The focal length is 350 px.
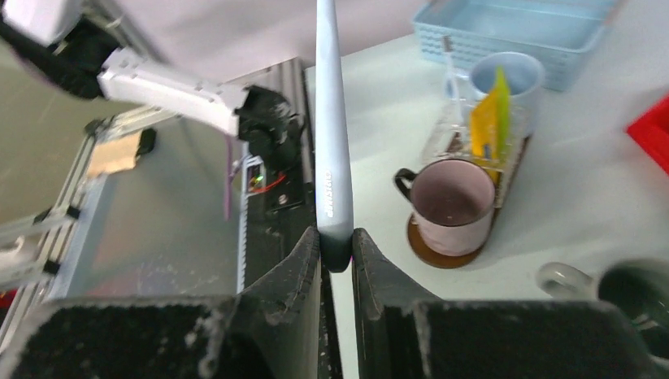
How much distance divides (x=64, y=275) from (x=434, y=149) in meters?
0.684

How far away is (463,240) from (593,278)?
0.119 m

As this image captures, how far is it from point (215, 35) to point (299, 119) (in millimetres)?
286

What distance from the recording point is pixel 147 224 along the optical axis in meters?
0.653

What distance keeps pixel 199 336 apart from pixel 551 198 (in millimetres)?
516

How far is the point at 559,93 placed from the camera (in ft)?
1.780

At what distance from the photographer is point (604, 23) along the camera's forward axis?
48.2 centimetres

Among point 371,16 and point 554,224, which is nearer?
point 554,224

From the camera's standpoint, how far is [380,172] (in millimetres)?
561

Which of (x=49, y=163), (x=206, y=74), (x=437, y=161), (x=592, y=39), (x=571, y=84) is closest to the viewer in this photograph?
(x=437, y=161)

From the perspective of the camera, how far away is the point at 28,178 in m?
1.800

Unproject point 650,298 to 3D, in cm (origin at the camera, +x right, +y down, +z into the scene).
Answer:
(31.2, 10.7, 33.7)

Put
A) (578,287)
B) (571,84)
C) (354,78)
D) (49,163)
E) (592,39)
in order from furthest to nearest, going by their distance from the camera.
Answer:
(49,163)
(354,78)
(571,84)
(592,39)
(578,287)

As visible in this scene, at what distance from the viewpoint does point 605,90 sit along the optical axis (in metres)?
0.521

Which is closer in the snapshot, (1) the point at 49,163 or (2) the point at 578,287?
(2) the point at 578,287

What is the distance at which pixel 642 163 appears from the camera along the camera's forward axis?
44.4cm

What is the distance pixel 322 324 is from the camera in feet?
1.482

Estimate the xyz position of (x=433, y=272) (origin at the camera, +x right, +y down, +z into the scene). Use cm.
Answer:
(12.7, 10.6, 44.6)

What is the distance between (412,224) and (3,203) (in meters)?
2.152

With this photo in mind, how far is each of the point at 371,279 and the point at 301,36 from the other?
79.0 cm

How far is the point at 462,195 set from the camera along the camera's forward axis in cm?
43.0

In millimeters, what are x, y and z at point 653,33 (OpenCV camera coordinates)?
(514, -250, 553)

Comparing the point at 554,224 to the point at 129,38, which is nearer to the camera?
the point at 554,224
